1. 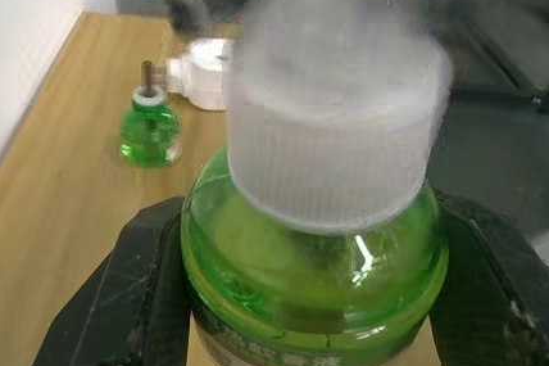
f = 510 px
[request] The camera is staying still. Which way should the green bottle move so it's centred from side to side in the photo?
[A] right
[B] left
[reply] A
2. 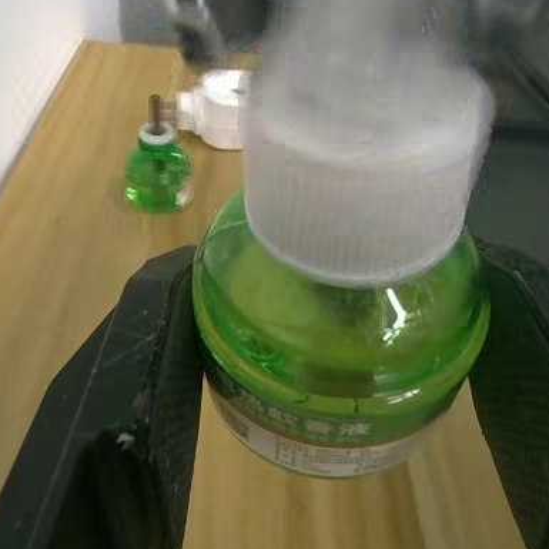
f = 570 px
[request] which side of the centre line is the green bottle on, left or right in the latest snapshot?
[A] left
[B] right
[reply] A
